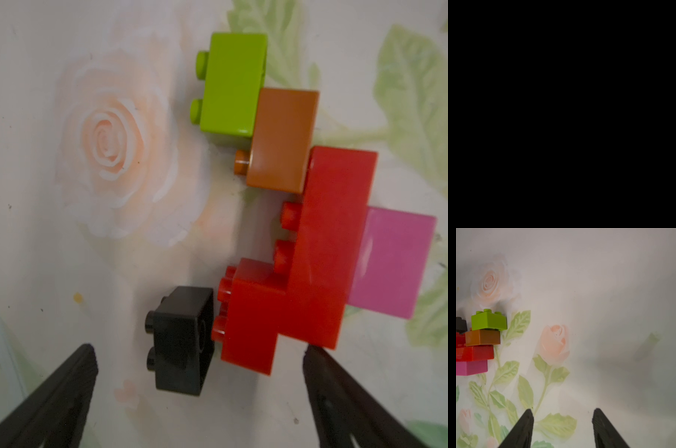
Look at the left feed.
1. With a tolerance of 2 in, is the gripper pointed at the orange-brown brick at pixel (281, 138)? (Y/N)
N
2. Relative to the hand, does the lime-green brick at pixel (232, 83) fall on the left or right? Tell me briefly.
To line up with the lime-green brick at pixel (232, 83), the gripper must shift right.
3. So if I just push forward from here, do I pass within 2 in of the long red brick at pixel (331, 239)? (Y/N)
N
